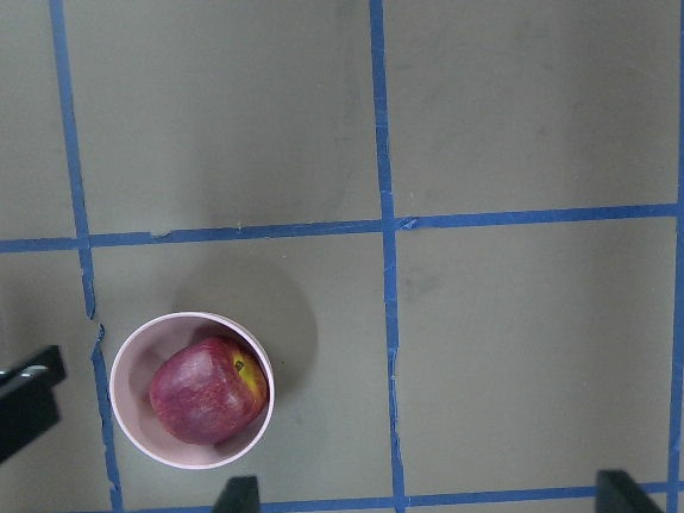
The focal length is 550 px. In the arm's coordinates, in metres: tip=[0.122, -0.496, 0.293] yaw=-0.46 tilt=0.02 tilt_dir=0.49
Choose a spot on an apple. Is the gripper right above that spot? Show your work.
Apple: pixel (207, 392)
Spot straight below the gripper: (396, 326)
Offset right in the image: about -0.138 m
Offset up in the image: about -0.035 m
Image right, in the arm's axes = (cos(yaw), sin(yaw)) = (cos(-0.46), sin(-0.46)) = (0.896, -0.444)
Image up, in the arm's axes = (-sin(yaw), cos(yaw)) = (0.444, 0.896)
Move = offset right * image right + offset up * image up = -0.138 * (0.896, -0.444) + (-0.035) * (0.444, 0.896) = (-0.139, 0.030) m
New position = tip + move = (0.122, -0.496) + (-0.139, 0.030) = (-0.017, -0.466) m
Distance to move = sqrt((-0.139)^2 + 0.030^2) = 0.142 m
Lined up (within 0.02 m)? 0.142 >= 0.02, so no
